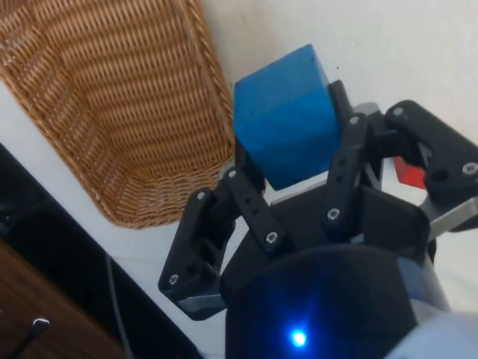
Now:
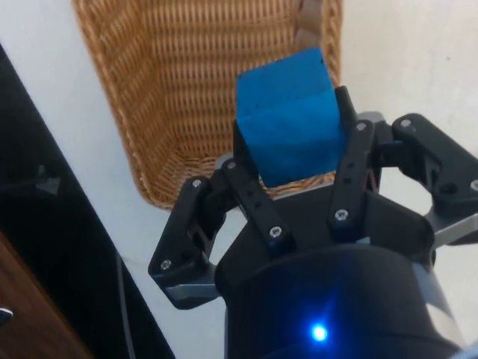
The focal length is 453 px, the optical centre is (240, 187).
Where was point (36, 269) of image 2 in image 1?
[59, 282]
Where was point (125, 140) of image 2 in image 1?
[81, 180]
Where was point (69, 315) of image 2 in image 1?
[97, 317]
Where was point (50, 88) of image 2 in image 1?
[21, 142]
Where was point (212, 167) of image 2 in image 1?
[168, 185]
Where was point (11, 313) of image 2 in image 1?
[48, 322]
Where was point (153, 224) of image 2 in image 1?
[137, 235]
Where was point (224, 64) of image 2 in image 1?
[149, 104]
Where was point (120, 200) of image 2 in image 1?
[104, 220]
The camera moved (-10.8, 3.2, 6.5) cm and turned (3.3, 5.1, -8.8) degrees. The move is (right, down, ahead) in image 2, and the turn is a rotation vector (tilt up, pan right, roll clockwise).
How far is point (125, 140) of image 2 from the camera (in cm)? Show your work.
Same point in image 1: (81, 180)
Lens distortion: small
Corrected for the turn = (81, 180) rotated by (-3.3, -5.1, 8.8) degrees = (35, 178)
Disparity in x = 35 - 125 = -90 px
Pixels from centre = 35 - 240 = -205 px
Depth = (focal length × move right - pixels from centre × move ahead) / disparity = (453 × (-10.8) - (-205) × 6.5) / (-90) = (-4892.4 - (-1332.5)) / (-90) = -3559.9 / (-90) = 39.6 cm
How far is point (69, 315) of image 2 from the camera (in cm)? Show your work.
Same point in image 1: (97, 317)
Lens distortion: small
Corrected for the turn = (97, 317) rotated by (-3.3, -5.1, 8.8) degrees = (27, 323)
Disparity in x = 27 - 69 = -42 px
Pixels from centre = 27 - 240 = -213 px
Depth = (focal length × move right - pixels from centre × move ahead) / disparity = (453 × (-10.8) - (-213) × 6.5) / (-42) = (-4892.4 - (-1384.5)) / (-42) = -3507.9 / (-42) = 83.5 cm
